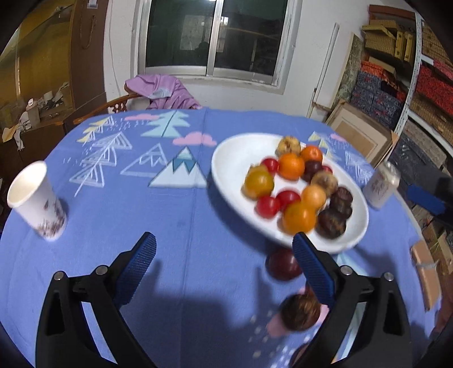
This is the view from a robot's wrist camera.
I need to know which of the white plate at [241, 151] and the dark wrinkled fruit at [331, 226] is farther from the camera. The white plate is more distant.
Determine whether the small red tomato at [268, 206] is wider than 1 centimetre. Yes.
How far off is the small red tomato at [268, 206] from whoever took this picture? 19.1 centimetres.
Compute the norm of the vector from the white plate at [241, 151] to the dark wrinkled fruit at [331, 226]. It comes to 18.7 centimetres.
